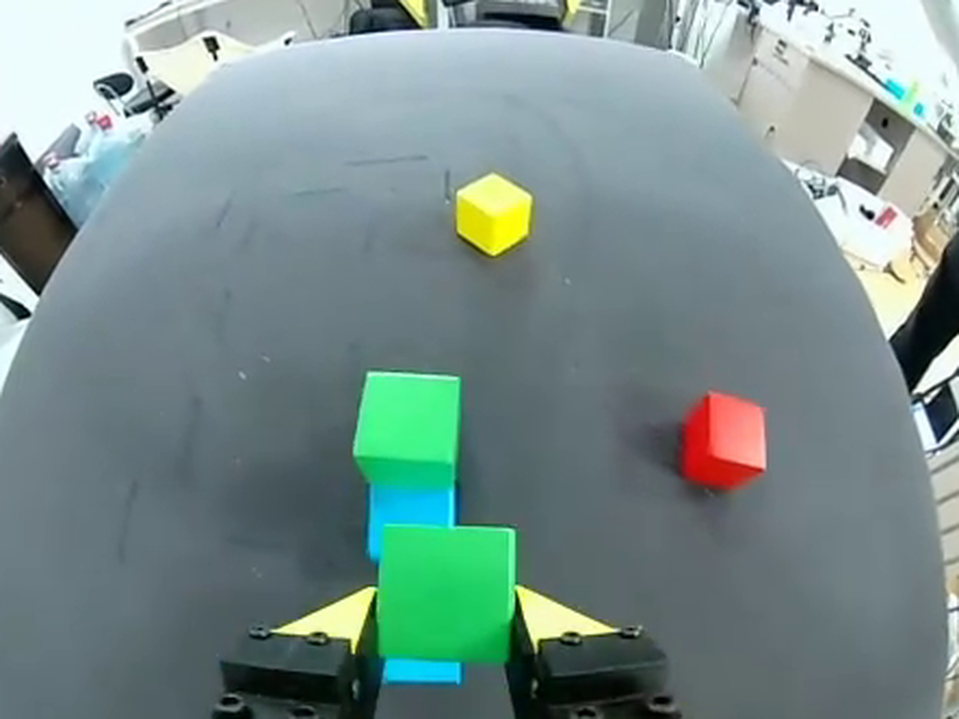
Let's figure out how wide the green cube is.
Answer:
2.9 centimeters
